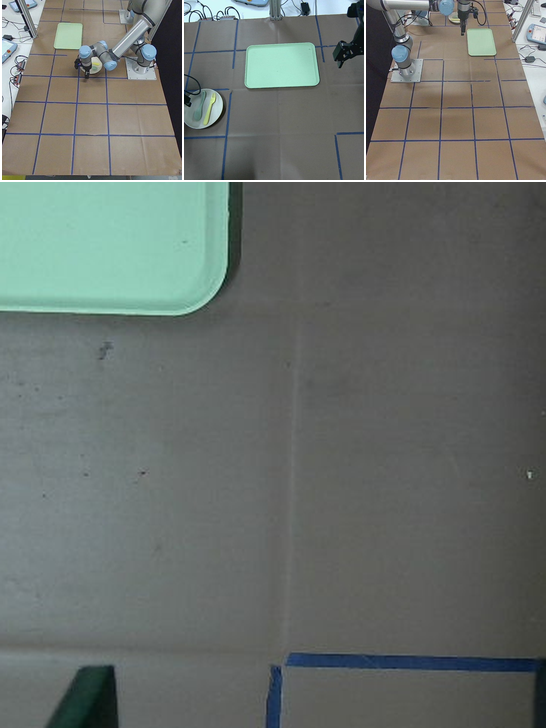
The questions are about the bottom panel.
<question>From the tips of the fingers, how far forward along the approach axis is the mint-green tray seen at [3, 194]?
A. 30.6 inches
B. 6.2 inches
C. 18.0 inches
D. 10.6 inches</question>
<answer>D</answer>
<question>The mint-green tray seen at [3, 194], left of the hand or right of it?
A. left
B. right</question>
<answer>A</answer>
